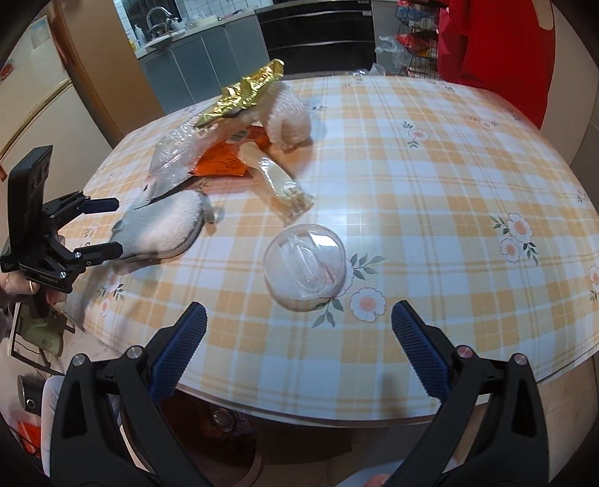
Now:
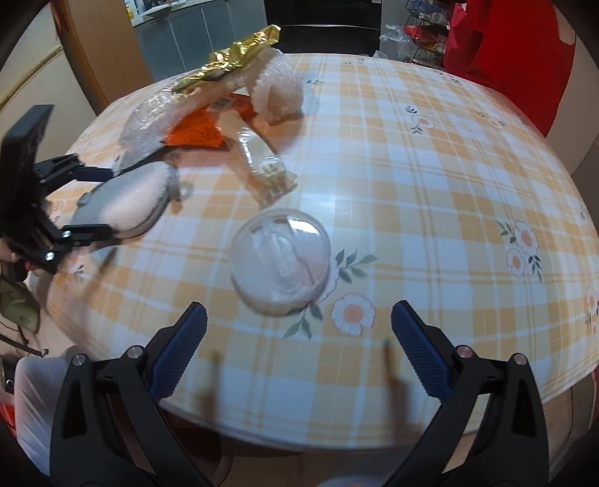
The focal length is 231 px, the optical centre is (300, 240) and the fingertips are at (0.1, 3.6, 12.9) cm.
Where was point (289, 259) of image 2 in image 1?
[312, 264]
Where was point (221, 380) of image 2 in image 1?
[260, 368]
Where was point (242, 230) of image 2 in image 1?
[271, 244]
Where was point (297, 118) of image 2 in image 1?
[307, 145]
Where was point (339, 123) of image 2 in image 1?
[344, 145]
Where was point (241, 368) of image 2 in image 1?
[278, 356]
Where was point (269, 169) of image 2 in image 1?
[289, 192]
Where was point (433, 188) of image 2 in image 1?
[430, 195]
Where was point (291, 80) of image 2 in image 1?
[299, 112]
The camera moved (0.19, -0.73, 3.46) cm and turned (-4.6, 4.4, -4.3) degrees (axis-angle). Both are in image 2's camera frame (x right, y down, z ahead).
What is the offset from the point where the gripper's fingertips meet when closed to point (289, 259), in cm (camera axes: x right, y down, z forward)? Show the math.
Match in image 1: (312, 264)
Lens distortion: small
Corrected for the turn = (312, 264) rotated by (4.6, -4.4, 4.3) degrees = (293, 246)
Disparity in y = 246 - 259 = -13 px
Pixels from centre = 246 - 240 = 6 px
Depth = (focal length * move down - pixels from centre * move ahead) / disparity = (231 * (-0.73) - 6 * 3.46) / (-13) = (-168.63 - 20.76) / (-13) = -189.39 / (-13) = 14.6 cm
Right of the camera = (x - centre x) * depth / focal length = (289 - 300) * 14.6 / 231 = -0.7 cm
Down from the camera = (y - centre y) * depth / focal length = (259 - 240) * 14.6 / 231 = 1.2 cm
Offset = (right, down, depth) - fingertips = (-0.7, 1.2, 14.6) - (0.1, 3.6, 12.9) = (-0.8, -2.4, 1.7) cm
Between the fingers? no
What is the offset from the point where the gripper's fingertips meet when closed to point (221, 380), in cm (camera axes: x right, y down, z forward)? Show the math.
Match in image 1: (260, 368)
Lens distortion: too large to triangulate
Depth ≈ 11.6 cm
Right of the camera ≈ -4.8 cm
Down from the camera ≈ 8.5 cm
Offset = (right, down, depth) - fingertips = (-4.8, 8.5, 11.6) - (0.1, 3.6, 12.9) = (-4.9, 4.9, -1.3) cm
Between the fingers? no
